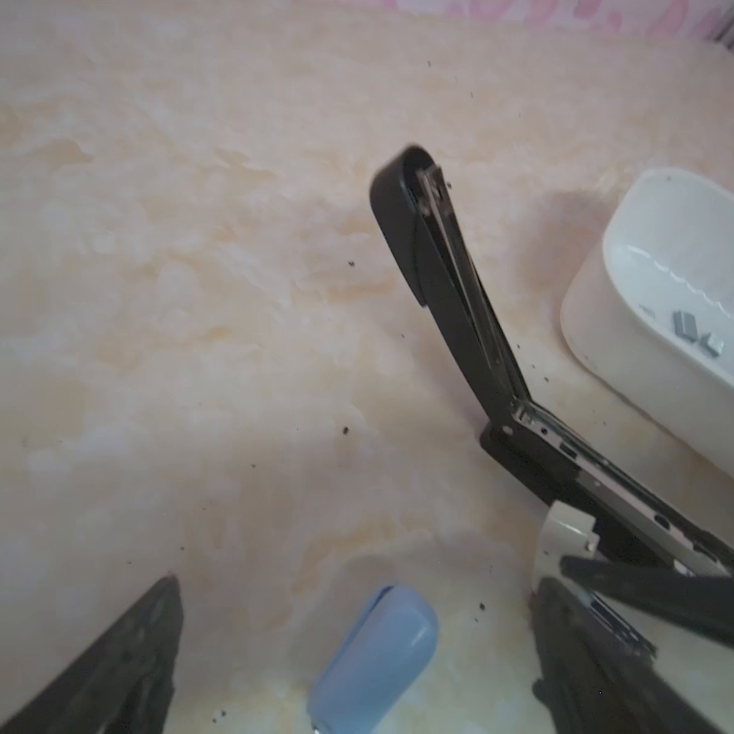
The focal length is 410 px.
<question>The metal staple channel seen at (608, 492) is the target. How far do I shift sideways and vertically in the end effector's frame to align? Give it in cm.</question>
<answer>Move the gripper 13.6 centimetres to the right and 6.4 centimetres down.</answer>
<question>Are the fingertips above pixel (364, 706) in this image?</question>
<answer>Yes.</answer>
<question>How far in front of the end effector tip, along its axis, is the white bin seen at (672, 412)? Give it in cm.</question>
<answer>Roughly 15.3 centimetres.</answer>
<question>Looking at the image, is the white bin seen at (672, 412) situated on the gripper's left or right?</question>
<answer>Right, no doubt.</answer>
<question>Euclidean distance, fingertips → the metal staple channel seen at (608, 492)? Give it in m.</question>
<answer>0.181 metres from the fingertips.</answer>
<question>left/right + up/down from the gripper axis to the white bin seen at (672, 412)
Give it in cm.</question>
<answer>To center the white bin seen at (672, 412) on the tool axis, the gripper moves 20.2 centimetres to the right and 5.1 centimetres down.</answer>
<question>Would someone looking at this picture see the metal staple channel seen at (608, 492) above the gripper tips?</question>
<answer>Yes.</answer>
